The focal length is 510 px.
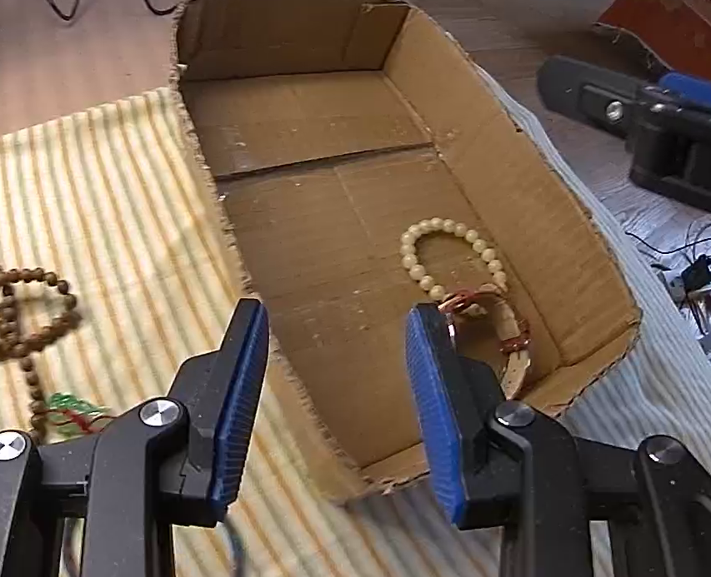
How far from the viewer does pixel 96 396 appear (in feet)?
0.644

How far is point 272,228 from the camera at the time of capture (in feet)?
0.853

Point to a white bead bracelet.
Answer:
(453,249)

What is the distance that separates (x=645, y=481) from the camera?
0.068 meters

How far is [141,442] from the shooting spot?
0.074 m

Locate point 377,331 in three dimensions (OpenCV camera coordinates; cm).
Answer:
(1.0, 2.1, 24.9)

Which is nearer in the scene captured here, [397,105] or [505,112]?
[505,112]

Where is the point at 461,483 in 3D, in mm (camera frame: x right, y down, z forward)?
(16, 31, 75)

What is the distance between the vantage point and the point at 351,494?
175 millimetres

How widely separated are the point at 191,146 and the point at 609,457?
0.613ft

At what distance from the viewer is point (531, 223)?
0.927 ft

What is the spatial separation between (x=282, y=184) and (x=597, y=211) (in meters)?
0.250

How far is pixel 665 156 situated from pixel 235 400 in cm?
10.2

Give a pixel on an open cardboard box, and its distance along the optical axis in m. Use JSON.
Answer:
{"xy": [532, 153], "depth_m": 0.270}

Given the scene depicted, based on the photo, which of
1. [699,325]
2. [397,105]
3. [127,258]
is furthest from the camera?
[699,325]

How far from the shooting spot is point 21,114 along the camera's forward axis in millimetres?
252

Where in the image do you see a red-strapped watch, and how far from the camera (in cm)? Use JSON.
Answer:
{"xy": [490, 328], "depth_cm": 26.7}

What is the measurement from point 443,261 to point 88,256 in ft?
0.610

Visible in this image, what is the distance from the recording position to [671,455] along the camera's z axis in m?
0.071
